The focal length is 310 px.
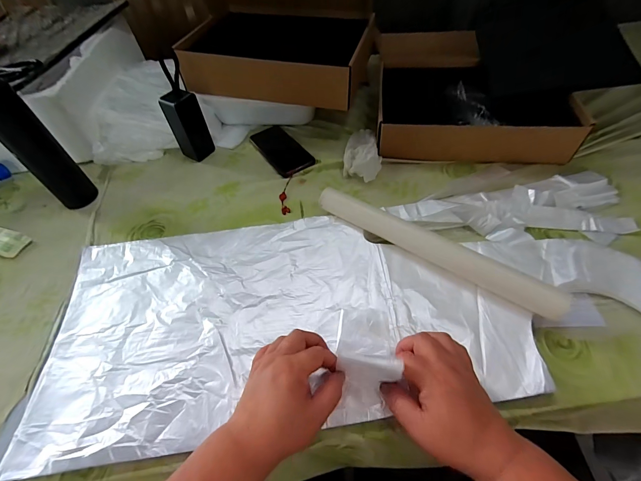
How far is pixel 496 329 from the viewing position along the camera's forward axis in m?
0.386

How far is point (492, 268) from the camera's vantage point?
0.418 metres

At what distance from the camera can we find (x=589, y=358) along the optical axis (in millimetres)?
375

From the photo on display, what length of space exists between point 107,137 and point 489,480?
815 mm

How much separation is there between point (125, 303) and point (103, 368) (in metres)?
0.090

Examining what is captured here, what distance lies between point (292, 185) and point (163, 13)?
3.993ft

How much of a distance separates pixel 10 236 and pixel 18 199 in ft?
0.487

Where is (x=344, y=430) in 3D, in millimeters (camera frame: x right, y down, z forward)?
(27, 211, 342)

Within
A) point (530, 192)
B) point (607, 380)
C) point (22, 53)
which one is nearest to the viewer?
point (607, 380)

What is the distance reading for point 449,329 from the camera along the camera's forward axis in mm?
392

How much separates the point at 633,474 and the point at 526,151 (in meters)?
0.719

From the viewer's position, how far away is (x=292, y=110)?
737 millimetres

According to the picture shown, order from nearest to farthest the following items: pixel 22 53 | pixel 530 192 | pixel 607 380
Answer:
pixel 607 380
pixel 530 192
pixel 22 53

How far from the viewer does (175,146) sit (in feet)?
2.208

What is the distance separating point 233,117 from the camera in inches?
28.91

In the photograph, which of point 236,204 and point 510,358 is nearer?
point 510,358

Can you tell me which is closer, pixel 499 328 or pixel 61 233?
pixel 499 328

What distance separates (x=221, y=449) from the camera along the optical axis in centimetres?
27.2

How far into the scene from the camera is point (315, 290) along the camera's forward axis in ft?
1.449

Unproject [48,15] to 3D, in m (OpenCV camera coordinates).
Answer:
(-0.766, -0.634, 0.870)

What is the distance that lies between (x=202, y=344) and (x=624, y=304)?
559 millimetres

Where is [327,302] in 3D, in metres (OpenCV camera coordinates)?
(0.010, 0.086, 0.429)
